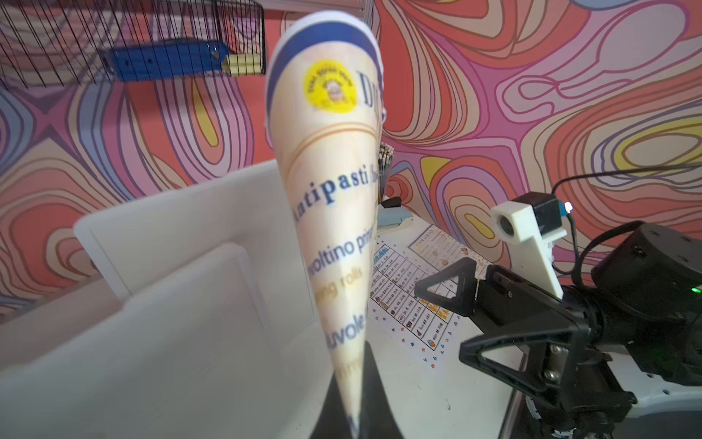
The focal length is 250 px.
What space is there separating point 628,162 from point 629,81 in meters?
0.135

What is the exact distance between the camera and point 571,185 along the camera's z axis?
0.526 metres

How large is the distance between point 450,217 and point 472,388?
43.8 cm

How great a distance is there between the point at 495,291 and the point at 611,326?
9.9cm

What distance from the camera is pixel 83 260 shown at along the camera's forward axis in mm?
501

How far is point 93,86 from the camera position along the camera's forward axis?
40.1 cm

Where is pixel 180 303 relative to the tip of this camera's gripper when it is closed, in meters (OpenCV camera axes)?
(-0.140, 0.017, 0.105)

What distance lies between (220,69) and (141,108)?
21.1cm

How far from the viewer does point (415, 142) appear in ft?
2.423

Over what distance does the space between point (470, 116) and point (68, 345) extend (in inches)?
28.50

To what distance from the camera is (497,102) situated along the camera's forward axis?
560 millimetres

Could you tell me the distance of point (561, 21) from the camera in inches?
17.53

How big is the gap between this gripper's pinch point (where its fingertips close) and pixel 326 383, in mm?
389

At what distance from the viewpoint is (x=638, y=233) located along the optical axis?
225 millimetres

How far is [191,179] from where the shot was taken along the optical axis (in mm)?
583

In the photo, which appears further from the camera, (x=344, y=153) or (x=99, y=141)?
(x=99, y=141)

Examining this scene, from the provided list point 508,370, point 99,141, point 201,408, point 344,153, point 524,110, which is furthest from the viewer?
point 524,110

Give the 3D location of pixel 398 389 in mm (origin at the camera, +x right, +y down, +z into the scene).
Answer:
(79, 279, 422)

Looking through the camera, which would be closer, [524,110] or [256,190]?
[256,190]

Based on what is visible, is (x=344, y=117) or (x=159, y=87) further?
(x=159, y=87)

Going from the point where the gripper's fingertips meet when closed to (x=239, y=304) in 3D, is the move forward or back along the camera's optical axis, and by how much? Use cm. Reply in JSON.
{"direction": "forward", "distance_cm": 15.0}

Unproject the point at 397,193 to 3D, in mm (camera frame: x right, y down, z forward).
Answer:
(159, -75, 867)

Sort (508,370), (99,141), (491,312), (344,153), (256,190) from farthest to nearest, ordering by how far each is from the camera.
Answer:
(99,141)
(256,190)
(491,312)
(508,370)
(344,153)

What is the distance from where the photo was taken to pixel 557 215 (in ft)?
0.727

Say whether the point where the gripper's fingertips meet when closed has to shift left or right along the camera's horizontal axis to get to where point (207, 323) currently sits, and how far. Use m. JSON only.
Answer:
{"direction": "left", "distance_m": 0.132}

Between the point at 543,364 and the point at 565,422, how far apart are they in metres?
0.307

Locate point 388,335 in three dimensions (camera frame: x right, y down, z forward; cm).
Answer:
(7.2, 22.2, 48.5)
